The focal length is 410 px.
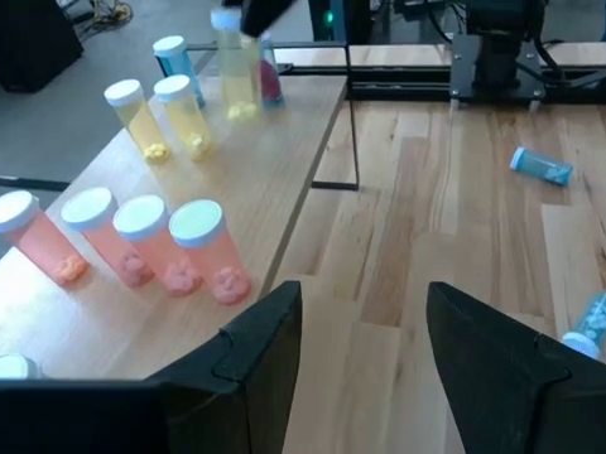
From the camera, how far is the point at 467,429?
0.081m

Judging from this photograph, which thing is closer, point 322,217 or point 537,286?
point 537,286

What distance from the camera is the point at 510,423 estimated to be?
6.5cm

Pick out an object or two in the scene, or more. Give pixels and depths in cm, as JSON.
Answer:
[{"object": "bottle", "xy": [231, 69], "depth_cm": 33.6}]

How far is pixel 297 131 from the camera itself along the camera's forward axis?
343mm

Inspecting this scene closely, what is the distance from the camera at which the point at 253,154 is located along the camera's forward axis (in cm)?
33.1

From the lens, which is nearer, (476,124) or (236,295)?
(236,295)

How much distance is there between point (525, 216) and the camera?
1.382 ft

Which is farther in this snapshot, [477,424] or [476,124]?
[476,124]

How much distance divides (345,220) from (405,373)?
0.619ft

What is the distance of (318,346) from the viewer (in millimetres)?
365

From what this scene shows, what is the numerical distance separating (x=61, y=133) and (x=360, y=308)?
262.6 cm

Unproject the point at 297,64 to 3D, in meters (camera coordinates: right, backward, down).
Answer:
(-0.009, -0.725, -0.286)

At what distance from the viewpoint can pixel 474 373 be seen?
0.077 meters

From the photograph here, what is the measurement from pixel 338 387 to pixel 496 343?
0.290m

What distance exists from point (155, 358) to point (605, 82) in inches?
24.03

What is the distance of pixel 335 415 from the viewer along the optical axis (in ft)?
1.057

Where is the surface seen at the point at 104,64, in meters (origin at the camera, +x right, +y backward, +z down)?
(-1.438, -3.082, -1.179)
